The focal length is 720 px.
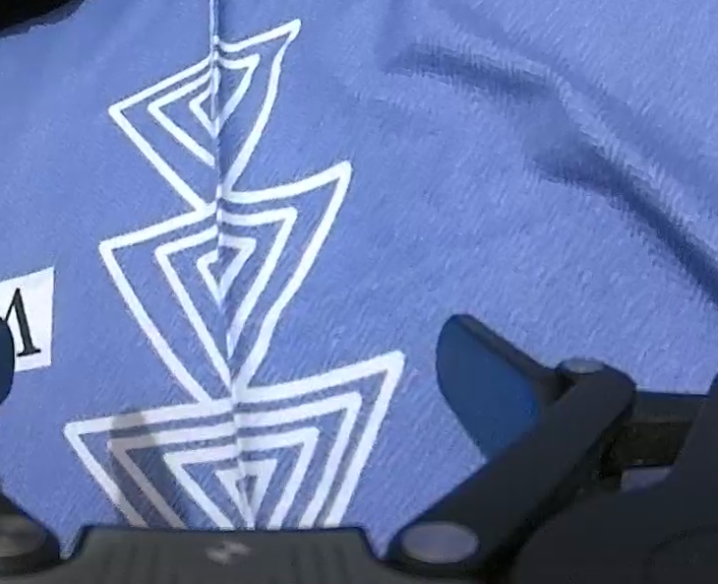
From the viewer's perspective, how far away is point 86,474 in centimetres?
19.1

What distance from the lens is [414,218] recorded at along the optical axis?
18.7cm

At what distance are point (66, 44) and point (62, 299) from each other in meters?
0.111

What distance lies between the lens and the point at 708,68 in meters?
0.162

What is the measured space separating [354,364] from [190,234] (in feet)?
0.213

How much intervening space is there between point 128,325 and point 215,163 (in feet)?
0.180

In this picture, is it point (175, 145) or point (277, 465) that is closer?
point (277, 465)

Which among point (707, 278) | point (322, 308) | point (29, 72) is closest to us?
point (707, 278)

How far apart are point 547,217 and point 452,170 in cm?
2.8

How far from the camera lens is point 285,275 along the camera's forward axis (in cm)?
19.4

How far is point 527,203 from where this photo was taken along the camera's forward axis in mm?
177

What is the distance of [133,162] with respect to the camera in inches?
8.80

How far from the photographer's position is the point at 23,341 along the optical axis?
21.4 cm

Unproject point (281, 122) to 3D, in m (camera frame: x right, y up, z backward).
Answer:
(-0.022, 0.049, -0.208)

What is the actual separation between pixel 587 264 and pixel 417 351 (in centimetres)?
4.6

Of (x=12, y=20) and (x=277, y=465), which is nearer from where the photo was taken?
(x=277, y=465)

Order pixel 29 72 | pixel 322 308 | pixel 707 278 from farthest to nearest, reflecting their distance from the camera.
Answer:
pixel 29 72, pixel 322 308, pixel 707 278

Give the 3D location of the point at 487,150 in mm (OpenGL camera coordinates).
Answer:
(34, 35, -184)

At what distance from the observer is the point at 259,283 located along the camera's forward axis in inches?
7.70

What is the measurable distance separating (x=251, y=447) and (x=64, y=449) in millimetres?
59

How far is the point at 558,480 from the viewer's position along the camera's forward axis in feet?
0.240

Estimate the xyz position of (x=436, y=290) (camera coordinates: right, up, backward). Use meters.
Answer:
(0.019, 0.000, -0.180)
